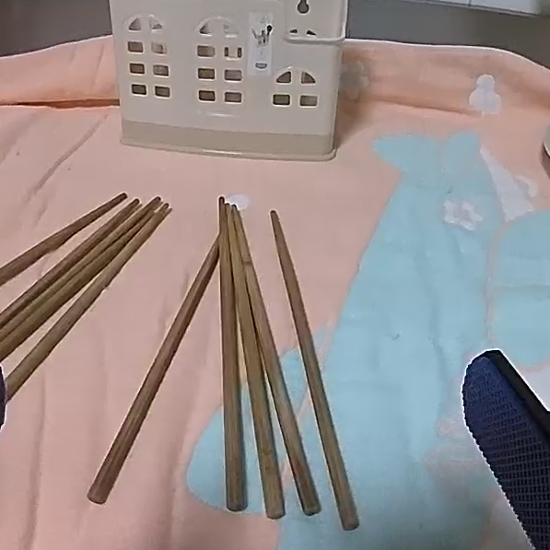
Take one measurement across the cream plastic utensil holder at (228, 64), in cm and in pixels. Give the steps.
True span ≈ 18.7 cm
Edges: (116, 59), (339, 72)
Span in pixels = √((339 − 116)² + (72 − 59)²) = 223 px
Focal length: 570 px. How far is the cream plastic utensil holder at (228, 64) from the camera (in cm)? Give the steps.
Distance from the camera = focal length × true span / span in pixels = 570 × 18.7 / 223 = 47.8 cm
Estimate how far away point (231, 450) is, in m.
0.243
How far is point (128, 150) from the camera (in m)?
0.495
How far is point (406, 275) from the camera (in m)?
0.350
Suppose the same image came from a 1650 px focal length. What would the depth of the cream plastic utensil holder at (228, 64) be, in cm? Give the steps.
Distance from the camera = focal length × true span / span in pixels = 1650 × 18.7 / 223 = 138.4 cm
